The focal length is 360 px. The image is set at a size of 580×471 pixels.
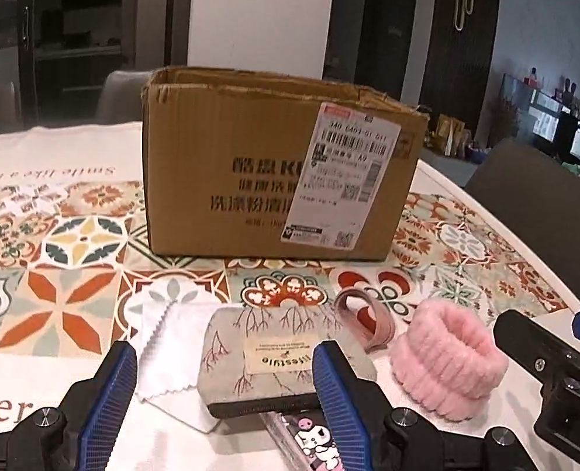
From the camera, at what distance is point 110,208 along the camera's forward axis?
36.3cm

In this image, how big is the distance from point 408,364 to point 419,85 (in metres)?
2.701

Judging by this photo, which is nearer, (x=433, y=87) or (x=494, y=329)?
(x=494, y=329)

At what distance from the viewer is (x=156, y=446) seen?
0.526 feet

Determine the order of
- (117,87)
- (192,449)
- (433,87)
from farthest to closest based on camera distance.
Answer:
(433,87), (117,87), (192,449)

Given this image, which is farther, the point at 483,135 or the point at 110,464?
the point at 483,135

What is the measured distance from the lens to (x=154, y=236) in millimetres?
289

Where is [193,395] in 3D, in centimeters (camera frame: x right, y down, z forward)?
(-5.5, 9.5, 19.3)

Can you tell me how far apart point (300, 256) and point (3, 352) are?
26.2 cm

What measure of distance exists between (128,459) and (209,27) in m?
1.492

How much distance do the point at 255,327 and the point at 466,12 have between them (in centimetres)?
291.3

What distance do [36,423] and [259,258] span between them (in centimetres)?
27.2

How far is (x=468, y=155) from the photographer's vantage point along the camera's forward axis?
7.969ft

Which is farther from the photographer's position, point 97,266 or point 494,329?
point 97,266

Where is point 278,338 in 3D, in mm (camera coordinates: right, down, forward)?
(-6, 60, 205)

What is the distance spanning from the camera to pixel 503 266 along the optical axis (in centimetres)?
41.0

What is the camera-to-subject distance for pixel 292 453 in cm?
16.0

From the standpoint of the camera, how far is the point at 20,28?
3.474 ft

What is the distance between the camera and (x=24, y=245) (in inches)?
10.93

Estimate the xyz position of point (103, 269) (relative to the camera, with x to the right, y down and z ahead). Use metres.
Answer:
(-0.157, 0.028, 0.276)

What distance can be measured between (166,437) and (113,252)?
18.9cm

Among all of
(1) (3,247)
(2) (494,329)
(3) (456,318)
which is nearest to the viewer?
(2) (494,329)

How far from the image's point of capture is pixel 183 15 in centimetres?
121.0
